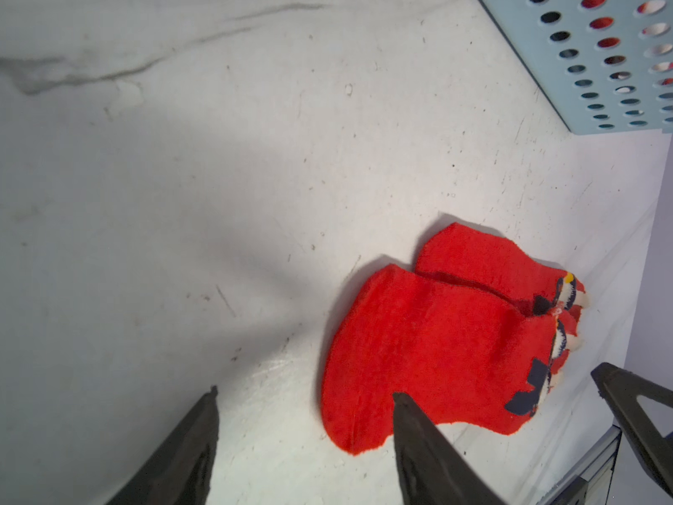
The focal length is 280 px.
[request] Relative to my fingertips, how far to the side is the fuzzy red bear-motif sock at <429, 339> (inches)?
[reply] 2.4 in right, approximately.
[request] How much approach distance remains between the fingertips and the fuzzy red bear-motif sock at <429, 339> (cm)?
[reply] Estimated 4.5 cm.
